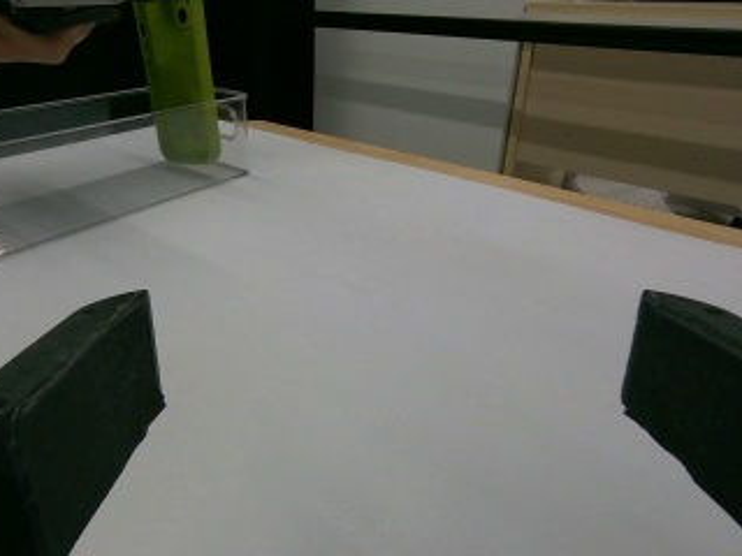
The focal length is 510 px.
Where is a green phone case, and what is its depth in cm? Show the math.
Pixel: (172, 35)
Endpoints: (149, 85), (211, 77)
Size in pixels = √((211 − 149)² + (85 − 77)²) = 63 px
True size ≈ 5.8 cm
Distance = focal length × true size ÷ size in pixels = 510 × 5.8 ÷ 63 = 47.0 cm
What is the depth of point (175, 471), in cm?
19.1
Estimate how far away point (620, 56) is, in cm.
124.1
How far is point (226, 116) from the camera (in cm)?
45.6
